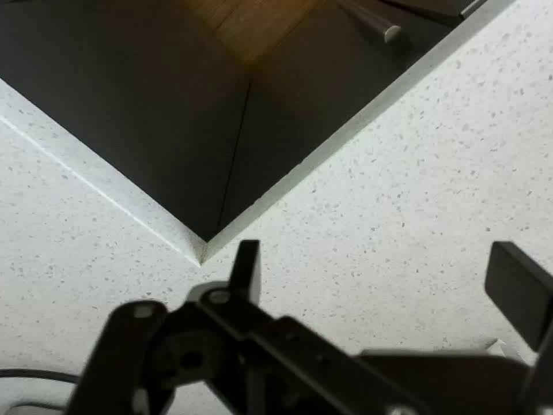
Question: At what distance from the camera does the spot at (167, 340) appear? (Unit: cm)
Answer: 10.7cm or so.

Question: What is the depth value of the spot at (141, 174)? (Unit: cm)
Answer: 36.6cm from the camera.

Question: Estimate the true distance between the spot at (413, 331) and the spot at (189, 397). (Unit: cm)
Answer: approx 23.0cm

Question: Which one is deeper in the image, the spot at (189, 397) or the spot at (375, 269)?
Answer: The more distant is the spot at (189, 397).

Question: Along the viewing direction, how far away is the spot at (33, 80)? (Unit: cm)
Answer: Roughly 33.9cm.

